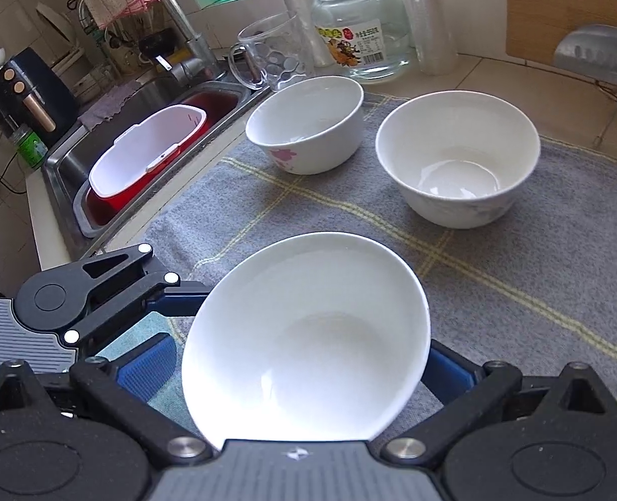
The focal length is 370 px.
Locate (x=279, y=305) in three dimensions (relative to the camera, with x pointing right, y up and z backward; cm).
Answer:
(-1.3, -2.5, -16.9)

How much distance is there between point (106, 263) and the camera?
18.0 cm

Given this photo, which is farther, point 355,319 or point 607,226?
point 607,226

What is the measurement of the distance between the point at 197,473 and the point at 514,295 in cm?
20.4

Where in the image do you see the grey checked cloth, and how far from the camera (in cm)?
[535,309], 18.7 cm

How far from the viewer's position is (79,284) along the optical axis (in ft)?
0.528

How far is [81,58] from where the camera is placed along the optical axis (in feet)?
3.479

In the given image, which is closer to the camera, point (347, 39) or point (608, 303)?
point (608, 303)

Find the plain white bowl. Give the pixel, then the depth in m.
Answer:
[310,340], 0.162 m

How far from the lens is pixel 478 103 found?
0.238 m

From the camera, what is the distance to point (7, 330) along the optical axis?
129 millimetres

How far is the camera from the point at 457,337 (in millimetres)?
197

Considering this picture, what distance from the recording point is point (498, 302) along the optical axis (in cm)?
20.0

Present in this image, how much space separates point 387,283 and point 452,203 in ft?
0.266

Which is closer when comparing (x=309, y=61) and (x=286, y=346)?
(x=286, y=346)

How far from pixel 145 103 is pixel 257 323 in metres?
0.908

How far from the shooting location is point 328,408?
138 mm

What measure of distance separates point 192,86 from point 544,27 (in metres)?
0.564

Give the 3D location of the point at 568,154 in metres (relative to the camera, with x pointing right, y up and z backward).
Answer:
(0.207, 0.076, -0.238)
